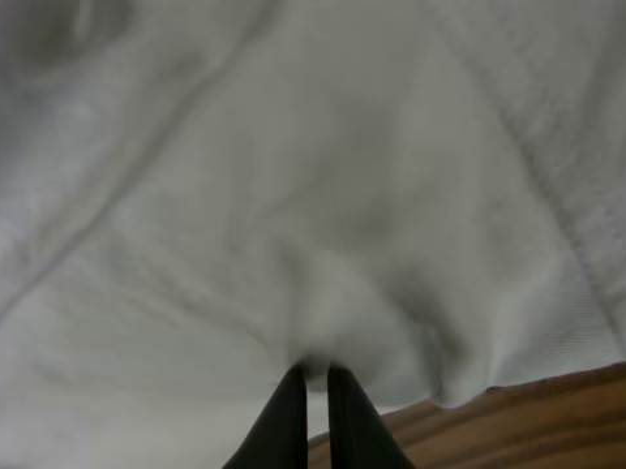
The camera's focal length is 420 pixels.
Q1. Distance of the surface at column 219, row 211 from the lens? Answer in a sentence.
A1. The surface at column 219, row 211 appears at a camera distance of 8.2cm.

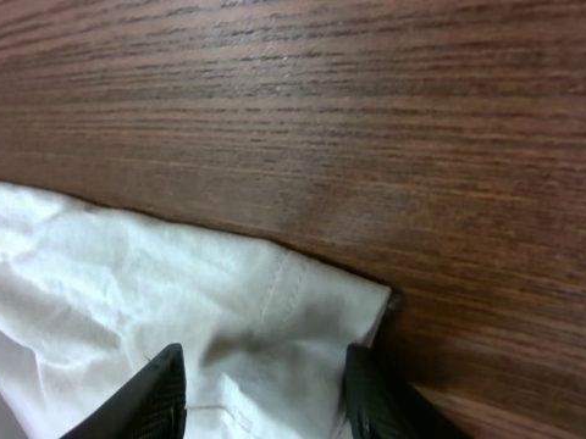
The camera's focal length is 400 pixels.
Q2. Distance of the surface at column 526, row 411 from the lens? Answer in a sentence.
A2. The surface at column 526, row 411 appears at a camera distance of 8.5cm.

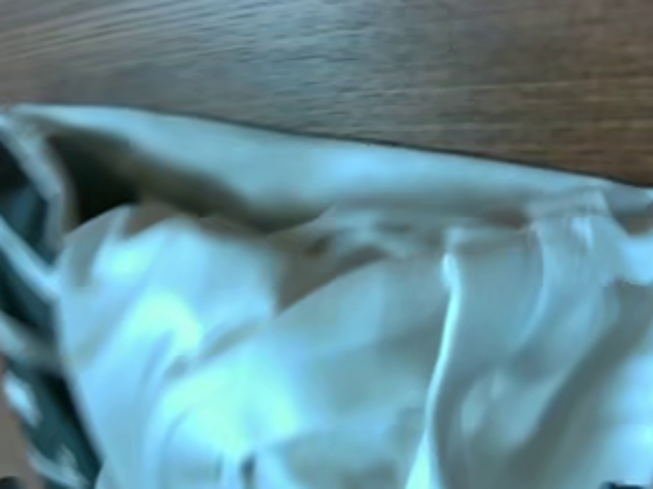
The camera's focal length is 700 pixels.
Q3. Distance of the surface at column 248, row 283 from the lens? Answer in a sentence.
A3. The surface at column 248, row 283 appears at a camera distance of 13.2cm.

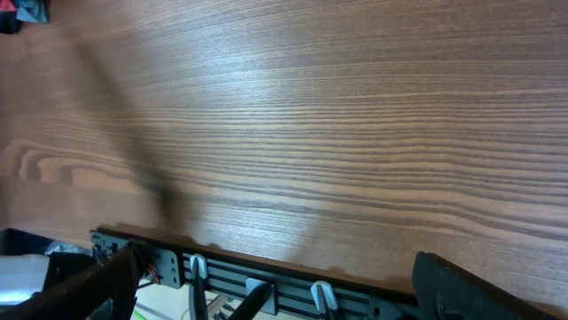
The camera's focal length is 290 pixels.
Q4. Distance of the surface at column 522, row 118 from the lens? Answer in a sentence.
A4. The surface at column 522, row 118 appears at a camera distance of 26.5cm.

